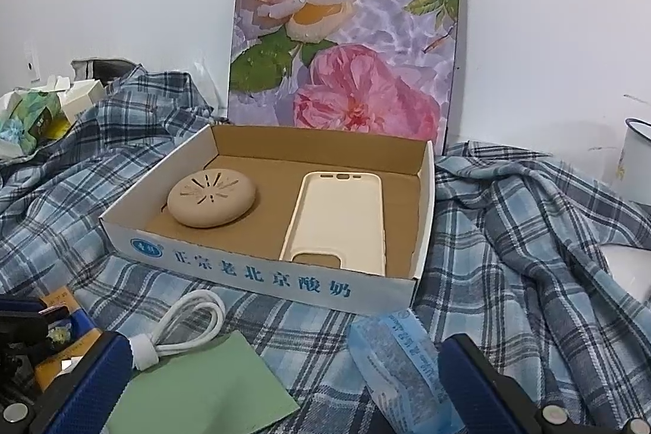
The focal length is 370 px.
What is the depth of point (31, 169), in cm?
43.0
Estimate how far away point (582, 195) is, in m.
0.26
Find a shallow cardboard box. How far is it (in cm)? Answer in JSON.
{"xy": [239, 254], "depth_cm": 22.2}
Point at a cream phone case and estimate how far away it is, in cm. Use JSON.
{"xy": [337, 214], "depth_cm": 30.2}
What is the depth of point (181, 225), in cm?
31.6
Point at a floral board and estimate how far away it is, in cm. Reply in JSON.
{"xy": [344, 8], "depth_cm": 36.3}
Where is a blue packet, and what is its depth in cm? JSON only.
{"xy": [394, 354], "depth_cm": 16.2}
